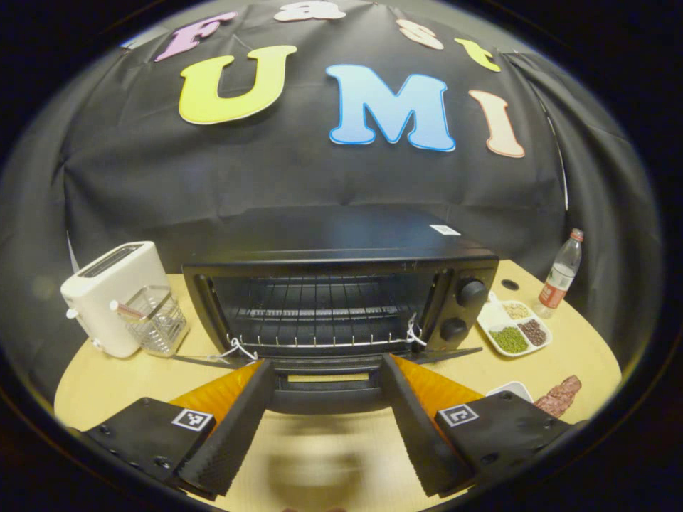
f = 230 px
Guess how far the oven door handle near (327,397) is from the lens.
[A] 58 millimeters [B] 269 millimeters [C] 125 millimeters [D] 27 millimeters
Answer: [C] 125 millimeters
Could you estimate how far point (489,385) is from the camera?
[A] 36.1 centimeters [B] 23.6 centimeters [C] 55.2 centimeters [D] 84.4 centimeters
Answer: [B] 23.6 centimeters
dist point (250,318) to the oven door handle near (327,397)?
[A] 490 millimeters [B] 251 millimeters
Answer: [B] 251 millimeters
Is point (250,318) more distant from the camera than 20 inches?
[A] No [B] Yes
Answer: [A] No
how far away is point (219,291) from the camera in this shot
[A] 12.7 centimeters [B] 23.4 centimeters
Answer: [B] 23.4 centimeters
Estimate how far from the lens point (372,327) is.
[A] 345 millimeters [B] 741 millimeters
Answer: [A] 345 millimeters
